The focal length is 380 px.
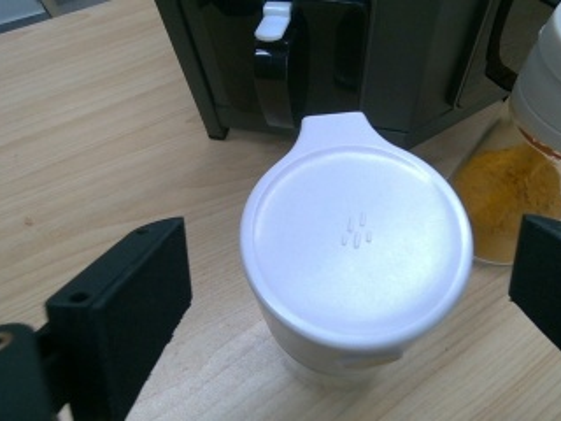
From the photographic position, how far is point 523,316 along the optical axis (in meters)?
0.281

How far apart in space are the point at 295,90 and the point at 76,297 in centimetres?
20.3

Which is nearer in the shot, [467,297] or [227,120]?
[467,297]

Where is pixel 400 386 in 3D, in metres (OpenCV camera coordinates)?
(0.085, 0.125, 0.263)

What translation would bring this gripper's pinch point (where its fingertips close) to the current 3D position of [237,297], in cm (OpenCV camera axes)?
(-5.2, 6.1, 19.3)

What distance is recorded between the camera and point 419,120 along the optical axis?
0.271 metres

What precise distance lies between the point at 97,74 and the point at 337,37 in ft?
1.103

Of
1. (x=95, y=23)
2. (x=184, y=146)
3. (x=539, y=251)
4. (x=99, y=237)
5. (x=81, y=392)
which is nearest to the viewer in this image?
(x=81, y=392)

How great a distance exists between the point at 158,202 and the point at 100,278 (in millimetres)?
297

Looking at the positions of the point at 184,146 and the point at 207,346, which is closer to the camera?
the point at 207,346

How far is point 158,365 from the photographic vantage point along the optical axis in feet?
0.920

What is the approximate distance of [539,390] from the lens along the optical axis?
0.254 meters

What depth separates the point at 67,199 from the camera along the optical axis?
0.367m

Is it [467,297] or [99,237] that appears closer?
[467,297]

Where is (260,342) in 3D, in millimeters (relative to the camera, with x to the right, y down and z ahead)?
(-15, 99, 285)

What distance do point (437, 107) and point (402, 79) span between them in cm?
5.4

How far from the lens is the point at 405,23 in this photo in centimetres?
21.3

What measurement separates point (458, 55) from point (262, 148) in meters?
0.201

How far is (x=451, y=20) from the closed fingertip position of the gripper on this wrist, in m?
0.174

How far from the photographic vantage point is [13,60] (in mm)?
479

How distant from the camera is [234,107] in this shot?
0.344 m

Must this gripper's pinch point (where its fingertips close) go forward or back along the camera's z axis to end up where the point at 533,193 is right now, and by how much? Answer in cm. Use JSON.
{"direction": "forward", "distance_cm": 9.9}

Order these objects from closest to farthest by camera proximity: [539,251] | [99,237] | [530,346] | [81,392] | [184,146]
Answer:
[81,392], [539,251], [530,346], [99,237], [184,146]

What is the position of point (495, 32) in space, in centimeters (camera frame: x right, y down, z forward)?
(14.0, -11.6, 23.6)

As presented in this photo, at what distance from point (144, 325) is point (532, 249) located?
0.091 metres

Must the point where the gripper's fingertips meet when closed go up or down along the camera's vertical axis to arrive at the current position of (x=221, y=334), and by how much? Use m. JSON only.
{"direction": "down", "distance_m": 0.085}

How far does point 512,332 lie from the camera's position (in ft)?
0.904
